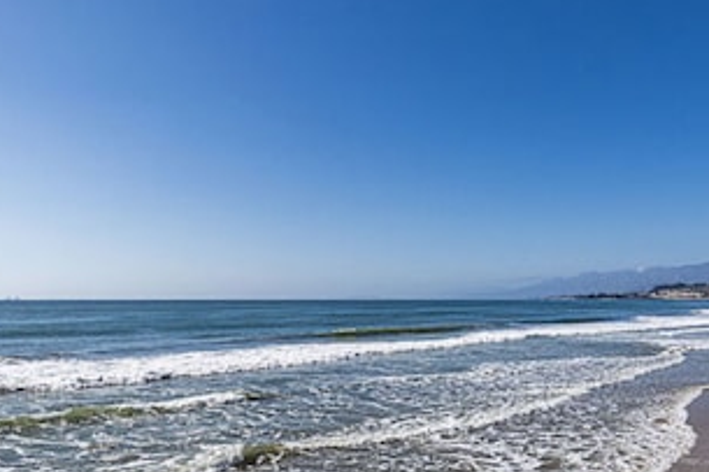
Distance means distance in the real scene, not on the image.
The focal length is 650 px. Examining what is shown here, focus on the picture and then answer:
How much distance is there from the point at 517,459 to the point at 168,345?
31292mm

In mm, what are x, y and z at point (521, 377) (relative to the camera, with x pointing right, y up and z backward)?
(5949, -5049, -21714)

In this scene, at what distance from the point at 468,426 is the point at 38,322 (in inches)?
2536

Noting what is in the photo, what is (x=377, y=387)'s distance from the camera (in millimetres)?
20565

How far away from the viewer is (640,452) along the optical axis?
11.1 metres

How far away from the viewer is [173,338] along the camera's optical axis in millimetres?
44376

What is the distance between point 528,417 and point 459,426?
6.41ft

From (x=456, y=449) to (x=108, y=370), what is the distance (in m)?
19.3

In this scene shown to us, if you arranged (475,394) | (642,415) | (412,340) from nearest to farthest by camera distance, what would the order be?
(642,415)
(475,394)
(412,340)

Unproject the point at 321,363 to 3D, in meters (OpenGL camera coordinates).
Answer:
(-1.19, -5.63, -28.10)

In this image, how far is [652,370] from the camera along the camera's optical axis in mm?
22377

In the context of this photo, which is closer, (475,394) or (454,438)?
(454,438)

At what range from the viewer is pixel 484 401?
17.2 m

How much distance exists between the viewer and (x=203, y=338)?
1785 inches

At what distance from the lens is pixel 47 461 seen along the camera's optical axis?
12604 millimetres

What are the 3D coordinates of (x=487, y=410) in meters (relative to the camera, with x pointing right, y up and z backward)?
(3.41, -4.47, -15.72)

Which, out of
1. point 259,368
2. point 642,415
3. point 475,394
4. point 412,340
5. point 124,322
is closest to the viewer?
point 642,415

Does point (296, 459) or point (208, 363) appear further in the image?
point (208, 363)

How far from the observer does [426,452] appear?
11848mm

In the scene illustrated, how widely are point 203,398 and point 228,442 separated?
6077 millimetres

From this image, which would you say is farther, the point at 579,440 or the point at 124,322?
the point at 124,322

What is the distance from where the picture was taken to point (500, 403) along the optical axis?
1668cm

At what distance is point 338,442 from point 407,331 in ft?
129
